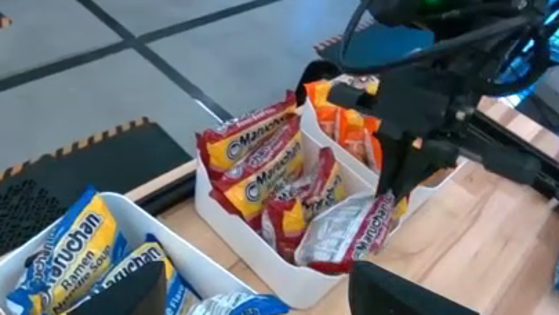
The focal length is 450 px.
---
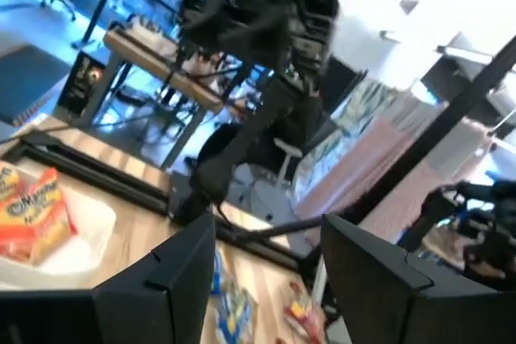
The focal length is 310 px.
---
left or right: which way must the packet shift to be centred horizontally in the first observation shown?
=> right
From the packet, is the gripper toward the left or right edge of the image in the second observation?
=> right
